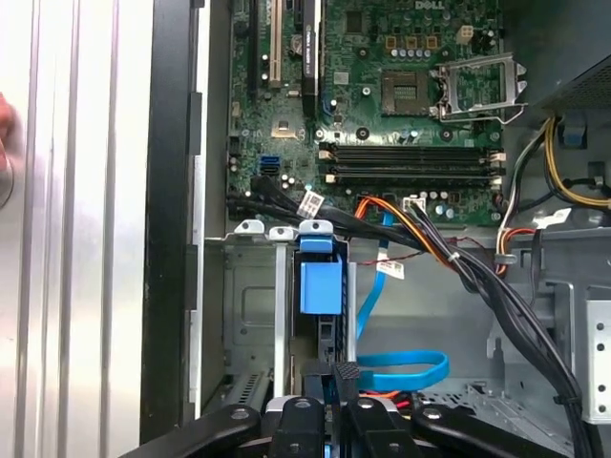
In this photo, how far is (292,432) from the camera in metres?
0.095

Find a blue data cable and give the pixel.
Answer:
(403,381)

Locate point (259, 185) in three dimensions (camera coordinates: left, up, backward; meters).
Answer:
(0.034, 0.037, -0.296)

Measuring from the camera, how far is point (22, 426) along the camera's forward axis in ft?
1.149

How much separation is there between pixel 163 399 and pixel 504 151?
0.338 m

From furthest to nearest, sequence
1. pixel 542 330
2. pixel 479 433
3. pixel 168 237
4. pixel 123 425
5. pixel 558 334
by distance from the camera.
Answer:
pixel 123 425 > pixel 558 334 > pixel 542 330 > pixel 168 237 > pixel 479 433

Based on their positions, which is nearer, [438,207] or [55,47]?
[438,207]

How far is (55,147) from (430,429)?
0.404 metres

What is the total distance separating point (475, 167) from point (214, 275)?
0.798 feet

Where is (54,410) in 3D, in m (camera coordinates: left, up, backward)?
(0.233, -0.166, -0.351)

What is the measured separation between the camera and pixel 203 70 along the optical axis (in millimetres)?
189

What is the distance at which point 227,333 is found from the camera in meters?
0.346

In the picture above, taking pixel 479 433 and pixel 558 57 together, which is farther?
pixel 558 57

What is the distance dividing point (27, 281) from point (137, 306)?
110 millimetres

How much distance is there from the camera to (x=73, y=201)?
36.1cm

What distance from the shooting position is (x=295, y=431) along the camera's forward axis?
9.6 cm

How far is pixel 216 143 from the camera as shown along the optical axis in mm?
285

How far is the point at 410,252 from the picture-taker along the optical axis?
0.297 meters
